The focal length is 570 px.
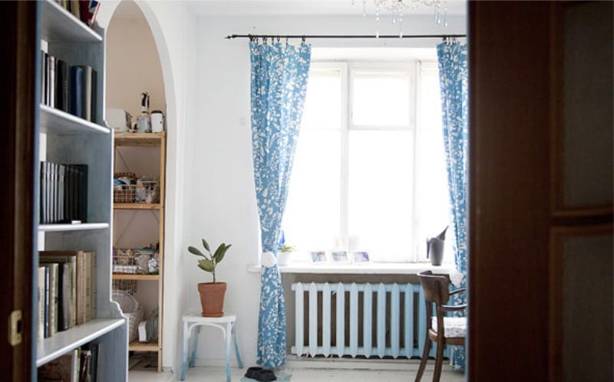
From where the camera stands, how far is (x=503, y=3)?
1.07 metres

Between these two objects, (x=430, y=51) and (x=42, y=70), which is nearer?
(x=42, y=70)

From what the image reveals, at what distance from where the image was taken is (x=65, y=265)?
82.4 inches

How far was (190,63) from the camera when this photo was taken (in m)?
4.53

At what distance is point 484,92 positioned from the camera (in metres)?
1.08

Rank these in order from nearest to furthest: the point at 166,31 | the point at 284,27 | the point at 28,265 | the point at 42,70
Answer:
the point at 28,265 → the point at 42,70 → the point at 166,31 → the point at 284,27

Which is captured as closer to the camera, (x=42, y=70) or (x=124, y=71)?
(x=42, y=70)

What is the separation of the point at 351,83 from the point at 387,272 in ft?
5.49

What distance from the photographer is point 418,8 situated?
14.7 feet

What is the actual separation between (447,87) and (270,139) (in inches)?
58.2

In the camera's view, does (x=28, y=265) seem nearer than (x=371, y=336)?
Yes

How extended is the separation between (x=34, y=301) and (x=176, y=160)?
3.02 m

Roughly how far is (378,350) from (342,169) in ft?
5.04

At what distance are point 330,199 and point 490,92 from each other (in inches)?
152

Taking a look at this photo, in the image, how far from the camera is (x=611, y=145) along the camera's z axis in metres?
1.12

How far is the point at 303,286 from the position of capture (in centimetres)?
459

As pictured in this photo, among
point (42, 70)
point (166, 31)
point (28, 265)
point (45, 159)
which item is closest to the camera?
point (28, 265)

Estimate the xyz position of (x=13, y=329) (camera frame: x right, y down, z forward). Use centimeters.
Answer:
(-62, 29, 119)

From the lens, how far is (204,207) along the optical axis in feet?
15.2

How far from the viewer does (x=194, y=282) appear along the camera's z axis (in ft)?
15.1

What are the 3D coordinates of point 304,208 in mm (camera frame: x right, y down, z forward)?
(-23, 150, 4922)

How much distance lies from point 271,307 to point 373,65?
225cm

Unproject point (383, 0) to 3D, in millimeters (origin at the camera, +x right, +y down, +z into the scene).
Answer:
(511, -1277, 3795)
